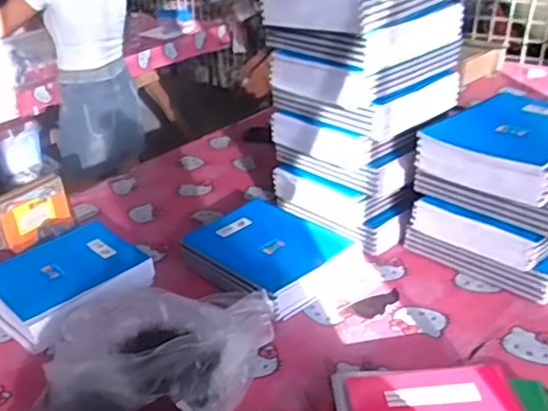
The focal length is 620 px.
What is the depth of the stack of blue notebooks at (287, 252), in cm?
112.1
